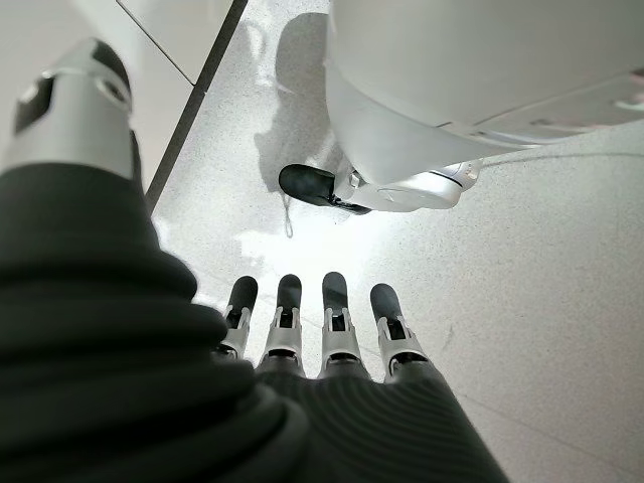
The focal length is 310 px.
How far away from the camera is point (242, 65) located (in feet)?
1.906

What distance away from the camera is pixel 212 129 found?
58.5cm

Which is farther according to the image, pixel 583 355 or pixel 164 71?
pixel 583 355

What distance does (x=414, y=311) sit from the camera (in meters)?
0.731

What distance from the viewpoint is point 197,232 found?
1.935ft

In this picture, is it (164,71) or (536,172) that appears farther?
(536,172)

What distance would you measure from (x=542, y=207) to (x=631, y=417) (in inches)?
19.77

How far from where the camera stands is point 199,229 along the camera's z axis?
23.20 inches

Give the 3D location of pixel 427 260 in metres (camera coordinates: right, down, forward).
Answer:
(0.287, 0.080, 0.724)

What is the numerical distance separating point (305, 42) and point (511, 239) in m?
0.608

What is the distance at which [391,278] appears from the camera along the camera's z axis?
2.367 feet

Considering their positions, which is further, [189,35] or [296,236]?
[296,236]

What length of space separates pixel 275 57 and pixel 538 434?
0.977 metres

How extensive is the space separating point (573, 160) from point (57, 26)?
91.7 centimetres

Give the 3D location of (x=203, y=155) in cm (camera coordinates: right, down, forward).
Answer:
(-17.9, -12.8, 58.6)

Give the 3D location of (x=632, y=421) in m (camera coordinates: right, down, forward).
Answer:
(0.735, 0.434, 0.713)

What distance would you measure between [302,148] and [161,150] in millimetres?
237

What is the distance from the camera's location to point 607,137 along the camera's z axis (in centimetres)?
71.0

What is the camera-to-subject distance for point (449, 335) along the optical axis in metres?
0.735

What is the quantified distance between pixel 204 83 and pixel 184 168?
15.4 cm

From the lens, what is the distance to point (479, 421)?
2.421 feet

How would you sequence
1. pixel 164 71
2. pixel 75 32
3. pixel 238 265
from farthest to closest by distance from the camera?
1. pixel 238 265
2. pixel 164 71
3. pixel 75 32

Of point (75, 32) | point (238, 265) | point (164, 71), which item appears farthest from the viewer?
point (238, 265)
